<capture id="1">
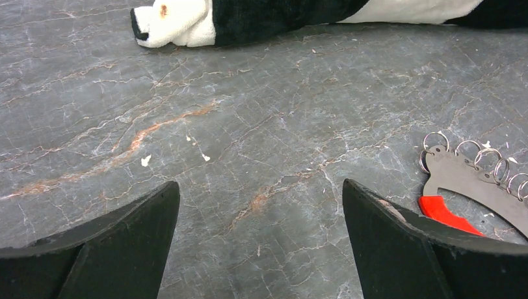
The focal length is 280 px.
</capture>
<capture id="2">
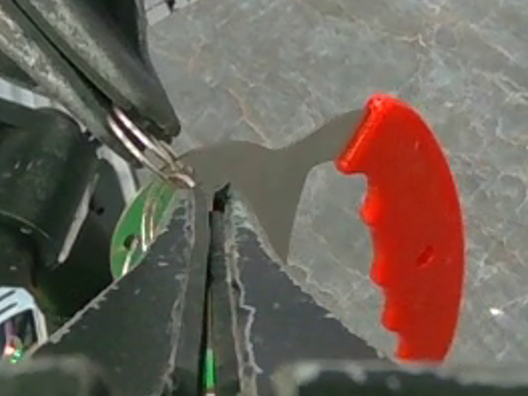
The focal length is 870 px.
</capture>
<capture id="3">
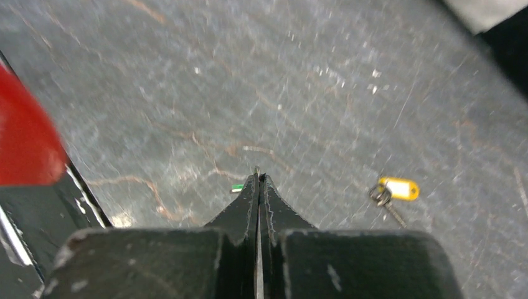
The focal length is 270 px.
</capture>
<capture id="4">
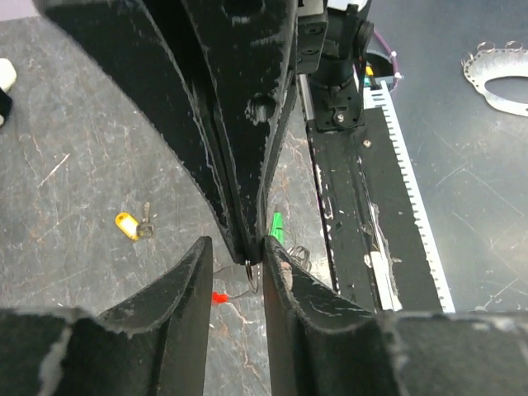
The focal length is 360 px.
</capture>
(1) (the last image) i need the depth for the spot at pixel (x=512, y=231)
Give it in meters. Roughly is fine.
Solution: 0.45
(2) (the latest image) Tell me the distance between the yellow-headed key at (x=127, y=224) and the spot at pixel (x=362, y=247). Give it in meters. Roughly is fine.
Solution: 0.31
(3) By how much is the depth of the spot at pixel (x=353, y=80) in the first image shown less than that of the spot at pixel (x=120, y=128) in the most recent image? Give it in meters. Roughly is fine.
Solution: 0.25
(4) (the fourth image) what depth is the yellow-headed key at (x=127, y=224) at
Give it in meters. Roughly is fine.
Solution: 0.48
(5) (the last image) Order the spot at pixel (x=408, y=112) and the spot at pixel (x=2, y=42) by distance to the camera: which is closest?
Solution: spot at pixel (x=408, y=112)
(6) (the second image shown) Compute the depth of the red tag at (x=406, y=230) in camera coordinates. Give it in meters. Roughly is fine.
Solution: 0.22
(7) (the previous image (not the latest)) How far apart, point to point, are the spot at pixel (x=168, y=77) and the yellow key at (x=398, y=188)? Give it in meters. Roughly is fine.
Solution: 0.29
